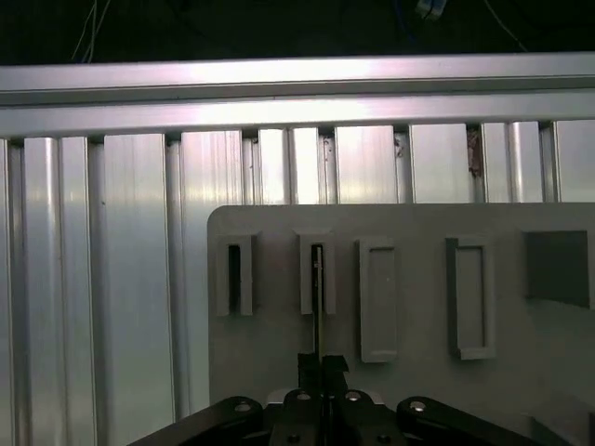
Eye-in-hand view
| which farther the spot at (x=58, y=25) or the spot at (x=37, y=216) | The spot at (x=58, y=25). |
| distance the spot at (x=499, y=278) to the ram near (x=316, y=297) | 95 mm. |
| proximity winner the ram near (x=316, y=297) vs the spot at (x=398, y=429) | The spot at (x=398, y=429). |
